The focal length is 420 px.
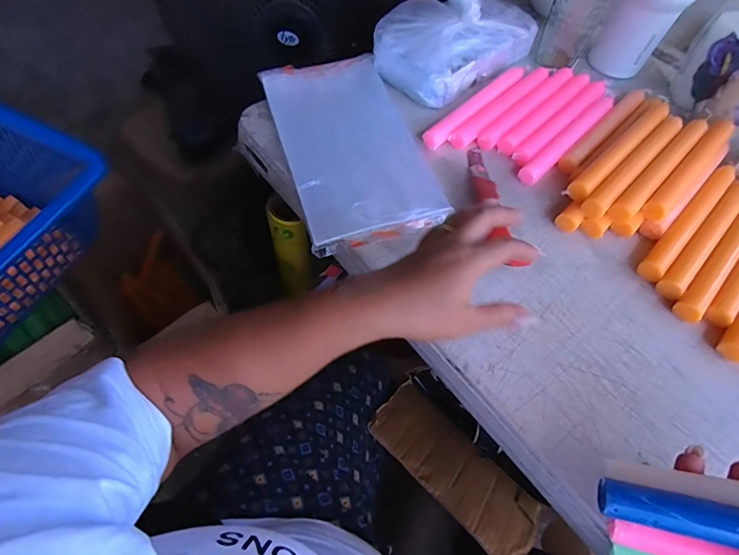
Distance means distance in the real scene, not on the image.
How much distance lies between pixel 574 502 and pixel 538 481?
2.9cm

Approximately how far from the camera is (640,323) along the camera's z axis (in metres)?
0.406

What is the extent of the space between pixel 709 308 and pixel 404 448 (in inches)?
14.24

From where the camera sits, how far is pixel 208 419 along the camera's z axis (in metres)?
0.306

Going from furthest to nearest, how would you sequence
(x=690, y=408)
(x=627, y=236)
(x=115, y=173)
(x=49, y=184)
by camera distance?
(x=115, y=173)
(x=49, y=184)
(x=627, y=236)
(x=690, y=408)

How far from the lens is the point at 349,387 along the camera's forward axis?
0.543 metres

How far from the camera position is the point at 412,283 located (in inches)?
11.64

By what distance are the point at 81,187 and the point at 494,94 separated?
56.8cm

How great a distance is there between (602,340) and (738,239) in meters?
0.206

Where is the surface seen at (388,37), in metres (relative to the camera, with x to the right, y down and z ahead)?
(0.024, -0.305, 0.537)

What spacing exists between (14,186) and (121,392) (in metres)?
0.642

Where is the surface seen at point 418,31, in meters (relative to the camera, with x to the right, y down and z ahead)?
(0.062, -0.310, 0.532)

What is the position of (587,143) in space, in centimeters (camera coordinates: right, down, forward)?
(26.3, -16.1, 51.0)

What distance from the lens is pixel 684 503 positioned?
250mm

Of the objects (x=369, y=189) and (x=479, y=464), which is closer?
(x=369, y=189)

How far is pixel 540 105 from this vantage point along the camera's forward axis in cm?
55.1

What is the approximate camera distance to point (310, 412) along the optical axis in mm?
497

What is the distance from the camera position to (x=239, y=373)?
0.992 feet

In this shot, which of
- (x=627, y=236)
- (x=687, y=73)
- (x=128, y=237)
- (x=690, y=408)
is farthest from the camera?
(x=128, y=237)

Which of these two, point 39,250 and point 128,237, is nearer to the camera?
point 39,250

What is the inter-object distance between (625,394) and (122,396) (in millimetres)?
397

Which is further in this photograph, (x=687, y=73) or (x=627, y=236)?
(x=687, y=73)

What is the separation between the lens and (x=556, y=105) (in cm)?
55.1
